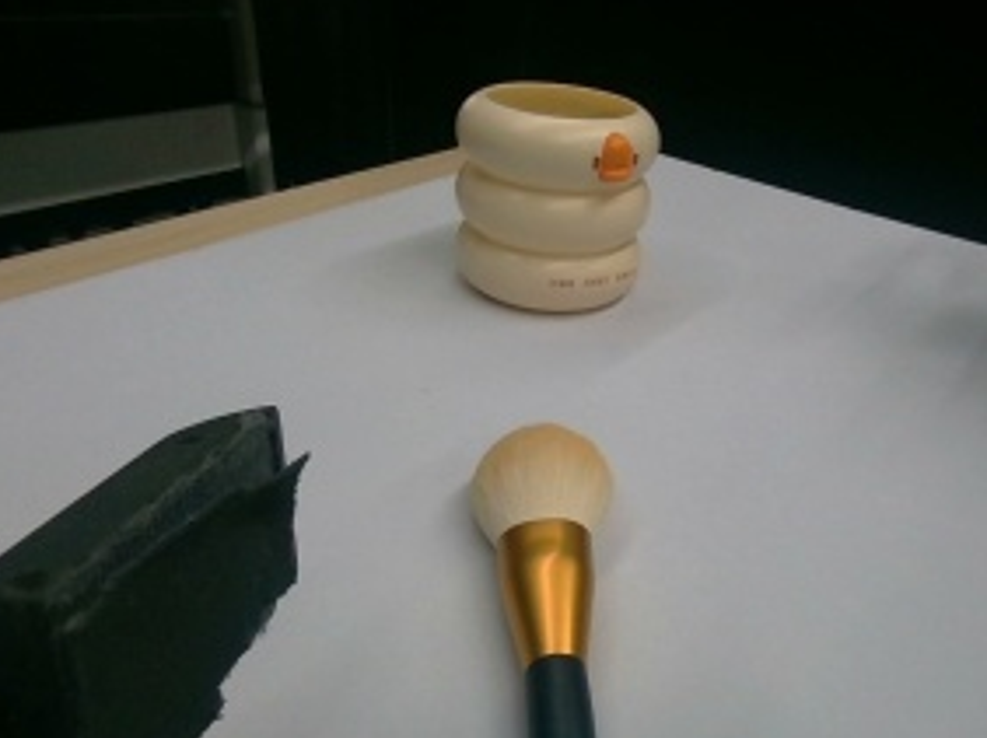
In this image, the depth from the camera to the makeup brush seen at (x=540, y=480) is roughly 0.241 meters.
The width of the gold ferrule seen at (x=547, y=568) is 0.025 meters.
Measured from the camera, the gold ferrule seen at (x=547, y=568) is 0.218 meters away.
